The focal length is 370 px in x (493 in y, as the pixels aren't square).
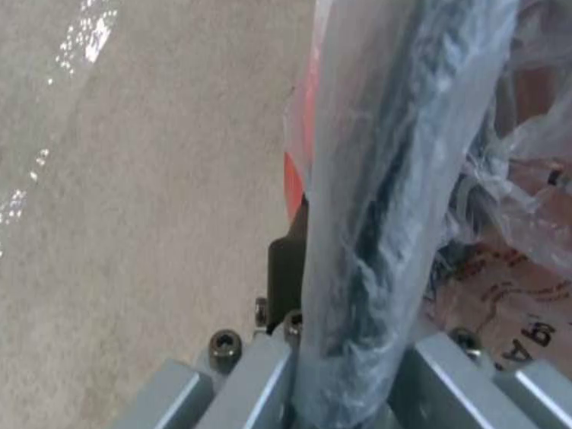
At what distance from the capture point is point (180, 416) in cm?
7.3

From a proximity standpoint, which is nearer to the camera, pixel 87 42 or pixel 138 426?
pixel 138 426

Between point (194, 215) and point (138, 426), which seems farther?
point (194, 215)

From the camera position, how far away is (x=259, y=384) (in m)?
0.078

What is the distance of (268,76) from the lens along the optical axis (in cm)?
48.0

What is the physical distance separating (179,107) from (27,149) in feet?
0.587

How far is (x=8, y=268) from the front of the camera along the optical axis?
0.420m

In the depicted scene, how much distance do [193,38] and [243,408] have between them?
0.444 m

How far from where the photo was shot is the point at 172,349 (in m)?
0.446

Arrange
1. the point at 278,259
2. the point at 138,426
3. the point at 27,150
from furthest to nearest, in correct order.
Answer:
the point at 27,150 > the point at 278,259 > the point at 138,426

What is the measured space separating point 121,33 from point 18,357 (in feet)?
1.023

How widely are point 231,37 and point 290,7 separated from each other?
85 mm

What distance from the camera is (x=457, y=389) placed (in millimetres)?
75

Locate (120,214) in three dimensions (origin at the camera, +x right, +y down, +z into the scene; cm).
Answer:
(-19.9, 0.0, 43.8)

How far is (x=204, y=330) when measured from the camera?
17.94 inches

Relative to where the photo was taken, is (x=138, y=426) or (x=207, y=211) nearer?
(x=138, y=426)

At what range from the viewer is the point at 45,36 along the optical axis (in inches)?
17.10

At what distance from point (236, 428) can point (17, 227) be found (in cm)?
46.9

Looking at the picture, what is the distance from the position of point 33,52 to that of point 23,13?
0.036m

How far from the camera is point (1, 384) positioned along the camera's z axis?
415 millimetres

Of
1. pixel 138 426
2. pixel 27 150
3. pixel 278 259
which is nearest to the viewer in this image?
pixel 138 426

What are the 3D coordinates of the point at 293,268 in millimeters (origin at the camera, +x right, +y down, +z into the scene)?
(2, 14, 126)

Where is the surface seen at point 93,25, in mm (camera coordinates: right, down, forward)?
(-231, -170, 442)
